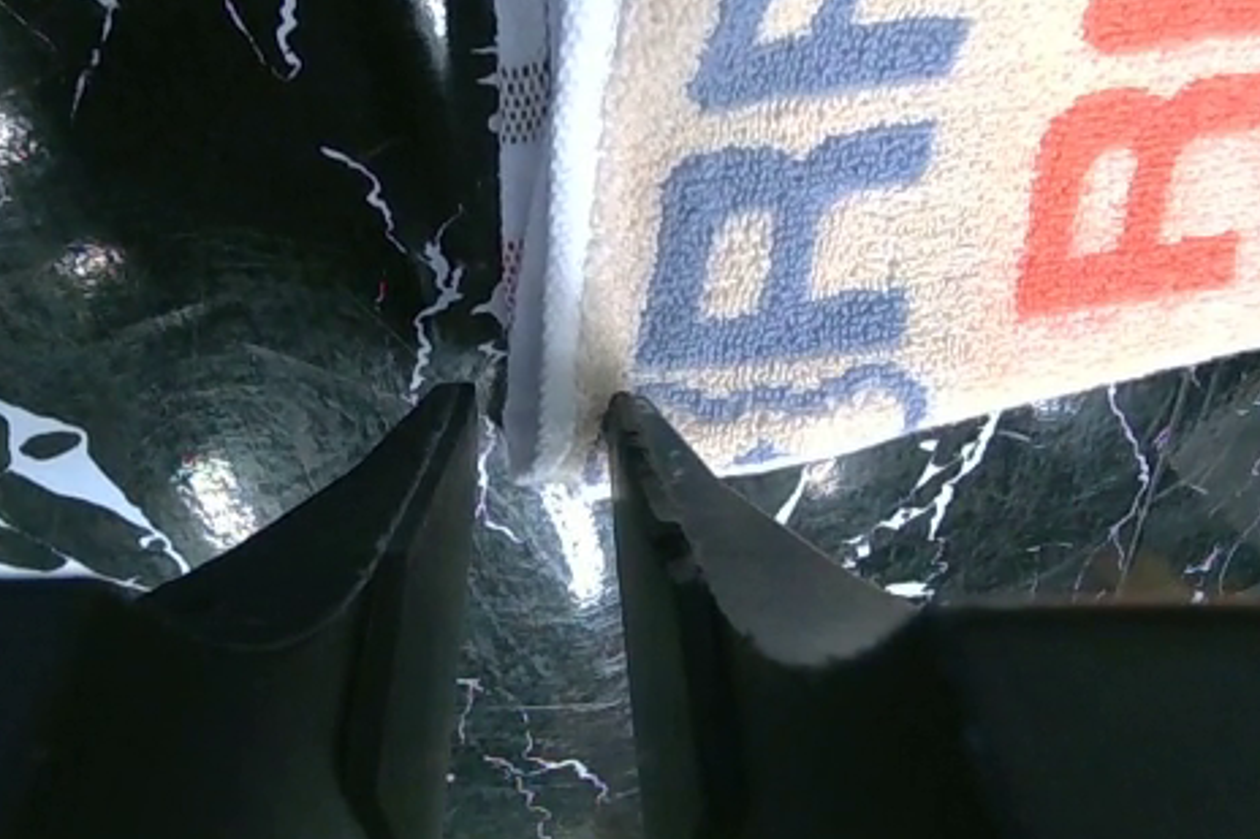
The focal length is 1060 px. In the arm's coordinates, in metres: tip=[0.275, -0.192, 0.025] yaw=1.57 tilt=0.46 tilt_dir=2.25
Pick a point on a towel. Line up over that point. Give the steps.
Towel: pixel (981, 36)
Where the gripper would land: (541, 415)
Gap right in the picture ~ 0.058 m
Gap up in the picture ~ 0.051 m
Picture right, in the arm's axes = (cos(yaw), sin(yaw)) = (cos(1.57), sin(1.57)) = (0.001, 1.000)
Picture up, in the arm's axes = (-sin(yaw), cos(yaw)) = (-1.000, 0.001)
Move = gap right * picture right + gap up * picture up = 0.058 * (0.001, 1.000) + 0.051 * (-1.000, 0.001) = (-0.051, 0.058) m
Goal = tip + move = (0.275, -0.192) + (-0.051, 0.058) = (0.224, -0.134) m
Length of the move = sqrt((-0.051)**2 + 0.058**2) = 0.077 m
Already lined up (within 0.02 m)? 0.077 >= 0.02, so no
